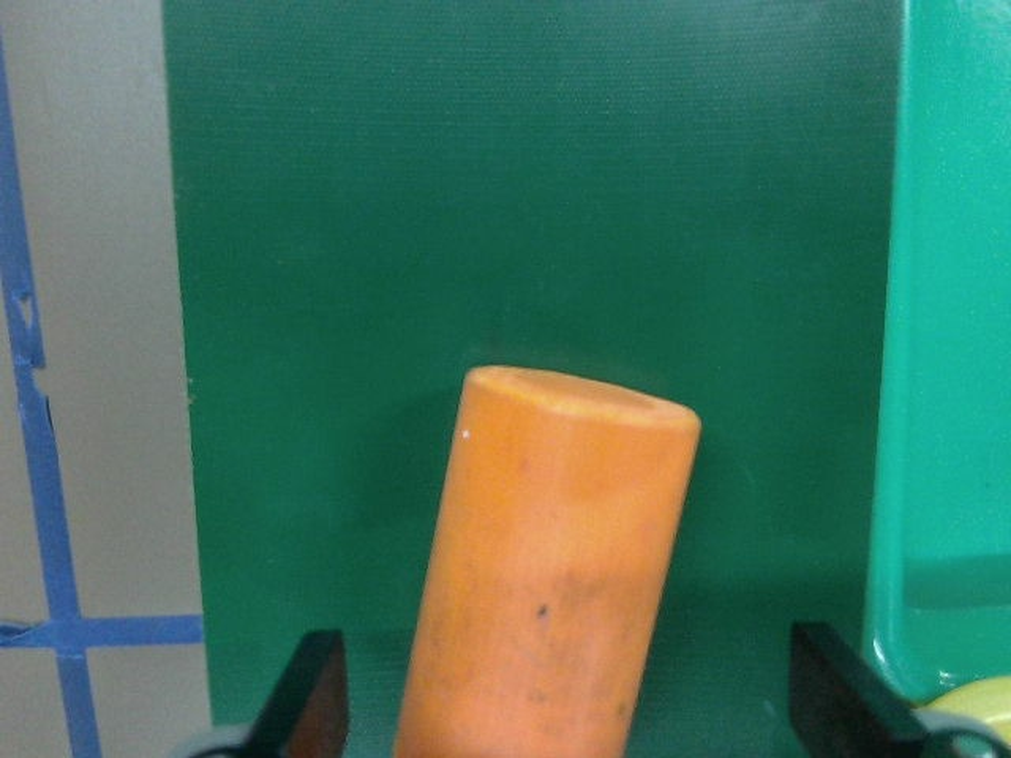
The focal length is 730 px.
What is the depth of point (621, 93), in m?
0.15
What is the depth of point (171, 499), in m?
0.23
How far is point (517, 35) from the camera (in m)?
0.15
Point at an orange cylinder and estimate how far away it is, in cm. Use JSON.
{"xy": [545, 553], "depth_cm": 13.4}
